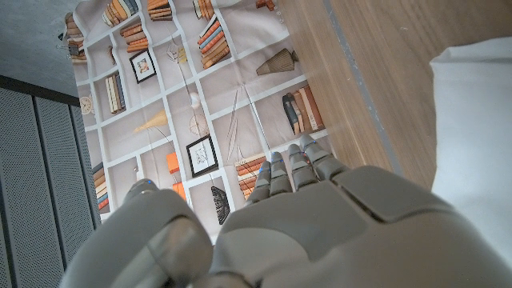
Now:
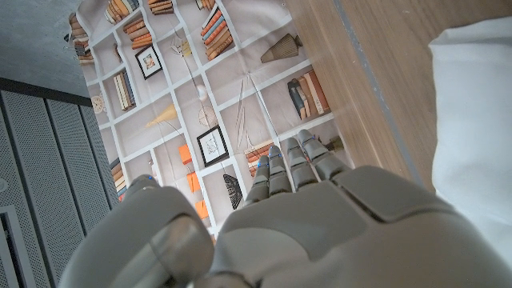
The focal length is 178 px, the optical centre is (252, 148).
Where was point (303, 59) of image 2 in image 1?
[299, 74]
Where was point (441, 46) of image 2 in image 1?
[443, 65]
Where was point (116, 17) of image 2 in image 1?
[114, 20]
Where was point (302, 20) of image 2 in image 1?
[299, 36]
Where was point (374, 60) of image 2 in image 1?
[370, 78]
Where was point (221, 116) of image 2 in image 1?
[213, 125]
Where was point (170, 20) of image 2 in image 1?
[167, 27]
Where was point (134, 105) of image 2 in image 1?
[123, 108]
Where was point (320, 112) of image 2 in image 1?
[314, 128]
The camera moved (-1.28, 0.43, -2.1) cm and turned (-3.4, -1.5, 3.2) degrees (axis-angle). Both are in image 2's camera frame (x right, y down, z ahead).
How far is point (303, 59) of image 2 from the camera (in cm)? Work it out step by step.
In image 1: (299, 74)
Lens distortion: small, but non-square pixels can throw off triangulation
Depth ~ 55.9 cm
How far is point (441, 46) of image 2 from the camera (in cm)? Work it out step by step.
In image 1: (443, 65)
Lens distortion: small, but non-square pixels can throw off triangulation
Depth ~ 13.9 cm
